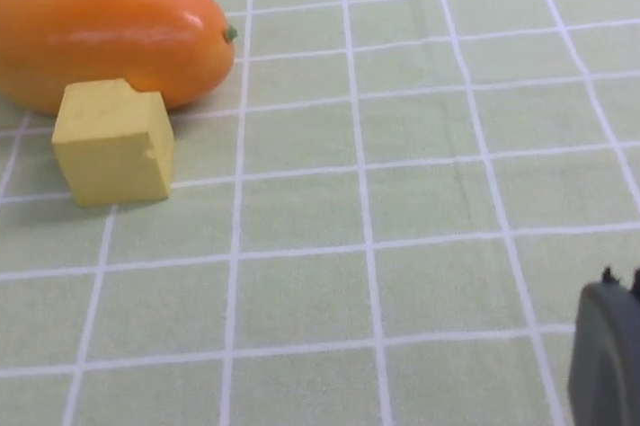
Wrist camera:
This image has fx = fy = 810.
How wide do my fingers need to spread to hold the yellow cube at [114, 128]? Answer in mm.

46 millimeters

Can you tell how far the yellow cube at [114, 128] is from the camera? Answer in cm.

28.4 centimeters

